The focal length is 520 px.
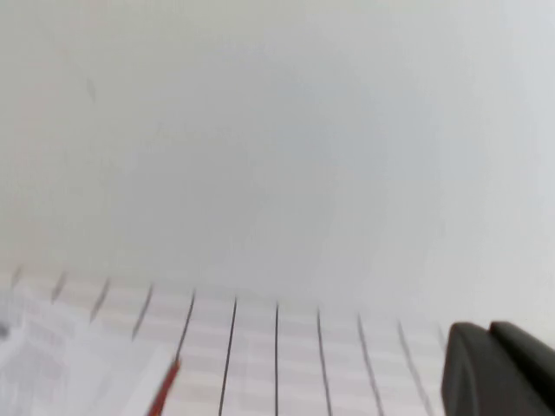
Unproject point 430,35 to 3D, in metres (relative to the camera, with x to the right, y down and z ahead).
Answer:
(0.156, -0.184, 0.519)

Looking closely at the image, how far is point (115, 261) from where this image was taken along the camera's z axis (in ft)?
2.076

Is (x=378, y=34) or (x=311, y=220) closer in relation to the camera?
(x=378, y=34)

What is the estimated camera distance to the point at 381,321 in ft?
2.173

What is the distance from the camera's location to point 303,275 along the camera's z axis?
64.7cm

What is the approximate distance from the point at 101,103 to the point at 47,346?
0.248 m

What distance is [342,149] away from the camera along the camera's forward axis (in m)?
0.567

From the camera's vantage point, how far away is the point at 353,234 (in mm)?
612

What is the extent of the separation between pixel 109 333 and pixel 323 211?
0.265m

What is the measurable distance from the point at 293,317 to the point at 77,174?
0.300 meters

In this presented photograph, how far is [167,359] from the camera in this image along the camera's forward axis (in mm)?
507

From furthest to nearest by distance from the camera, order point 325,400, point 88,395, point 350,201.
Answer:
point 350,201, point 325,400, point 88,395

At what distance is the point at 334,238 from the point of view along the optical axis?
615 mm

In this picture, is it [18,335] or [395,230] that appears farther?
[395,230]

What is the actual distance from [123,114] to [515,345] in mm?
517

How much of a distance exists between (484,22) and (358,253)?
28.1cm

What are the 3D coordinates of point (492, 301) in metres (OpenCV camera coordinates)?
(0.276, 0.100, 0.662)

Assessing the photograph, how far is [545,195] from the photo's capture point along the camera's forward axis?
59.4cm

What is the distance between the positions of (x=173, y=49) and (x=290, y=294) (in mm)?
319

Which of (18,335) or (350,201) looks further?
(350,201)

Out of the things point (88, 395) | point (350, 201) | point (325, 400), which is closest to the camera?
point (88, 395)

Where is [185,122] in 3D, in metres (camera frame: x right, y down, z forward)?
(-0.093, -0.106, 0.554)

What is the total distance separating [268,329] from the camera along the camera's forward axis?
600 mm
